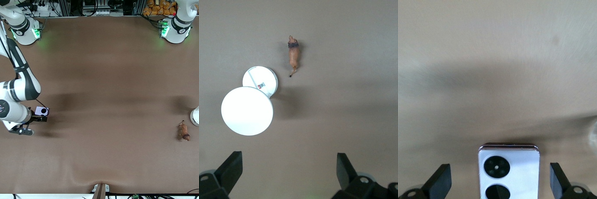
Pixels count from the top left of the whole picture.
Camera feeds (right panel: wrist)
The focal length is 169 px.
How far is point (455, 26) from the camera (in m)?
0.184
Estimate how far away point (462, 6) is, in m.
0.179
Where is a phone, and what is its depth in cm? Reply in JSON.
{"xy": [508, 182], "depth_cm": 21.1}
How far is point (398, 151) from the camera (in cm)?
22.3
